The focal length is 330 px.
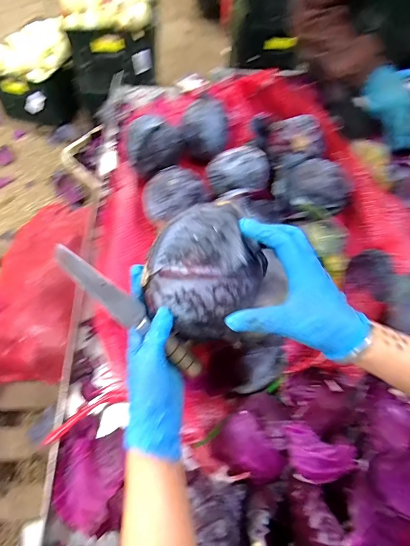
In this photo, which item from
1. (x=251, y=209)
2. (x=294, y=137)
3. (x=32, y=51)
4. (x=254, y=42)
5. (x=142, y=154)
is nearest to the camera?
(x=251, y=209)

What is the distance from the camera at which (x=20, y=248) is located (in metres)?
1.25

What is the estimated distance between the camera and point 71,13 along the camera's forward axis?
1.37 m

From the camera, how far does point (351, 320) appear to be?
0.32 metres

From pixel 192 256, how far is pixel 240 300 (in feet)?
0.22

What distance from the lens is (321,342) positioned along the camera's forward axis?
311mm

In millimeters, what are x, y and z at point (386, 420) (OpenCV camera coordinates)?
(239, 194, 435)

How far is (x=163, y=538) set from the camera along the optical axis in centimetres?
28.6

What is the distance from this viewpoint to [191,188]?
58.9cm

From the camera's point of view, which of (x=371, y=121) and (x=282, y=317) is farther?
(x=371, y=121)

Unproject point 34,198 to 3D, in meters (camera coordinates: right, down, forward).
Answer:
(-0.878, -0.385, 1.703)

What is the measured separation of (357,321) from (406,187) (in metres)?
0.52

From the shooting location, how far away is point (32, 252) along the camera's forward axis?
1197mm

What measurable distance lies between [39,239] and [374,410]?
1.19m

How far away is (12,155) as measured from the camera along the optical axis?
1792mm

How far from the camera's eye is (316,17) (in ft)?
2.32

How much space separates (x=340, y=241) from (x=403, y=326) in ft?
0.58

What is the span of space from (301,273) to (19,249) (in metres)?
1.22

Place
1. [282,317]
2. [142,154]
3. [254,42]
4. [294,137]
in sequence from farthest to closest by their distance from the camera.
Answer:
[254,42] → [294,137] → [142,154] → [282,317]

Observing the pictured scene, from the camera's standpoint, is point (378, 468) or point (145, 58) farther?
point (145, 58)

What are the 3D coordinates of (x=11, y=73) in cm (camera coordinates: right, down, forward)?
(-101.8, -105.0, 174.1)

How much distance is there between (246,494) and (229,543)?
0.184 ft

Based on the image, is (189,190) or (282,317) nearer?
(282,317)
